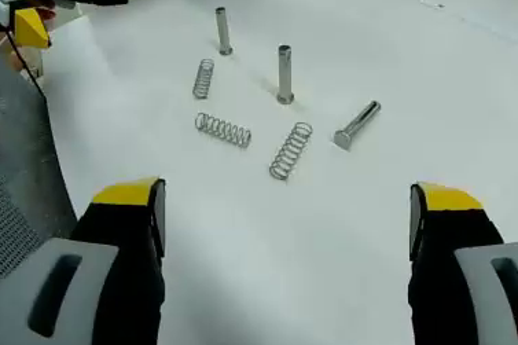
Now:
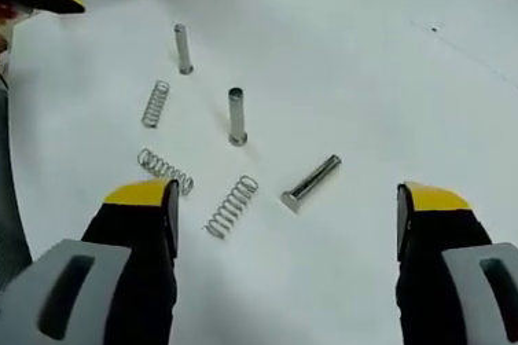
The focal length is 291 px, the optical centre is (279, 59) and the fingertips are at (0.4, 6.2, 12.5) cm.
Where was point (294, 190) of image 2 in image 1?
[346, 129]
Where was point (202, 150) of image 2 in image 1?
[254, 110]
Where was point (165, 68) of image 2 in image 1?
[206, 51]
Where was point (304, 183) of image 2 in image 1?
[353, 123]
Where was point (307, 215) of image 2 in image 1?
[357, 150]
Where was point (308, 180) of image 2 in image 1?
[356, 121]
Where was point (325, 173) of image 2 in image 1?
[370, 115]
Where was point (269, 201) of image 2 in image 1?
[324, 142]
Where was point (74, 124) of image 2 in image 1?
[125, 103]
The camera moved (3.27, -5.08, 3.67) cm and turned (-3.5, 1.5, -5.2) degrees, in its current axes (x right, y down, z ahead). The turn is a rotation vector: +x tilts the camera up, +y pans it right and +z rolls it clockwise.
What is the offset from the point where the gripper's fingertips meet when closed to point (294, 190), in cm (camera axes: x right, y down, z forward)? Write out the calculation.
Same point in image 1: (346, 129)
Lens distortion: too large to triangulate
Depth by eye ≈ 20.7 cm
Right of the camera ≈ 1.1 cm
Down from the camera ≈ 10.1 cm
Offset = (right, down, depth) - fingertips = (1.1, 10.1, 20.7) - (0.4, 6.2, 12.5) = (0.7, 3.9, 8.2) cm
If I closed now, would that point be between the fingertips? no
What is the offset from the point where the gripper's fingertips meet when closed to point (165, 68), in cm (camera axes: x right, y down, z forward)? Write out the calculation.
Same point in image 1: (206, 51)
Lens distortion: small
With the camera's turn undone = (206, 51) rotated by (3.5, -1.5, 5.2) degrees = (199, 26)
Shift in y = 26 - 68 = -42 px
Pixels from centre = 26 - 59 = -33 px
Depth = (focal length * move down - pixels from centre * move ahead) / shift = (291 * (-5.08) - (-33) * 3.67) / (-42) = (-1478.28 - (-121.11)) / (-42) = -1357.17 / (-42) = 32.3 cm
Right of the camera ≈ -13.5 cm
Down from the camera ≈ 1.0 cm
Offset = (right, down, depth) - fingertips = (-13.5, 1.0, 32.3) - (0.4, 6.2, 12.5) = (-13.9, -5.2, 19.8) cm
If I closed now, would that point be between the fingertips? no
